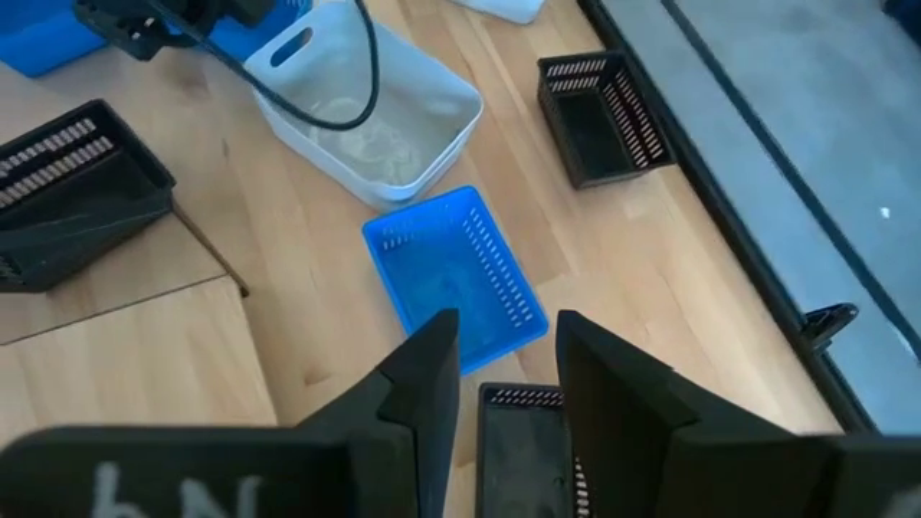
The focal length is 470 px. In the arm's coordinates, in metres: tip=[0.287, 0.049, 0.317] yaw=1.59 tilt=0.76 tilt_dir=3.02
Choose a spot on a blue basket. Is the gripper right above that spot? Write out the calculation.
Blue basket: at (442, 256)
Spot straight below the gripper: (424, 419)
Gap right in the picture ≈ 0.012 m
Gap up in the picture ≈ 0.153 m
Picture right, in the arm's axes = (cos(yaw), sin(yaw)) = (cos(1.59), sin(1.59)) = (-0.019, 1.000)
Picture up, in the arm's axes = (-sin(yaw), cos(yaw)) = (-1.000, -0.019)
Move = gap right × picture right + gap up × picture up = 0.012 × (-0.019, 1.000) + 0.153 × (-1.000, -0.019) = (-0.153, 0.009) m
New position = tip + move = (0.287, 0.049) + (-0.153, 0.009) = (0.134, 0.058) m
Distance to move = √((-0.153)² + 0.009²) = 0.153 m
Lined up (within 0.02 m)? 0.153 ≥ 0.02, so no
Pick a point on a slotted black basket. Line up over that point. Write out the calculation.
Slotted black basket: at (533, 484)
Spot straight below the gripper: (424, 419)
Gap right in the picture ≈ 0.095 m
Gap up in the picture ≈ -0.053 m
Picture right, in the arm's axes = (cos(yaw), sin(yaw)) = (cos(1.59), sin(1.59)) = (-0.019, 1.000)
Picture up, in the arm's axes = (-sin(yaw), cos(yaw)) = (-1.000, -0.019)
Move = gap right × picture right + gap up × picture up = 0.095 × (-0.019, 1.000) + (-0.053) × (-1.000, -0.019) = (0.051, 0.096) m
New position = tip + move = (0.287, 0.049) + (0.051, 0.096) = (0.338, 0.145) m
Distance to move = √(0.051² + 0.096²) = 0.109 m
Lined up to begin with (within 0.02 m)? 0.109 ≥ 0.02, so no
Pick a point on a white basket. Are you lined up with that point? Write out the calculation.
White basket: at (418, 130)
Spot straight below the gripper: (424, 419)
Gap right in the picture ≈ -0.017 m
Gap up in the picture ≈ 0.298 m
Picture right, in the arm's axes = (cos(yaw), sin(yaw)) = (cos(1.59), sin(1.59)) = (-0.019, 1.000)
Picture up, in the arm's axes = (-sin(yaw), cos(yaw)) = (-1.000, -0.019)
Move = gap right × picture right + gap up × picture up = -0.017 × (-0.019, 1.000) + 0.298 × (-1.000, -0.019) = (-0.298, -0.023) m
New position = tip + move = (0.287, 0.049) + (-0.298, -0.023) = (-0.011, 0.026) m
Distance to move = √((-0.298)² + (-0.023)²) = 0.299 m
Lined up (within 0.02 m)? 0.299 ≥ 0.02, so no
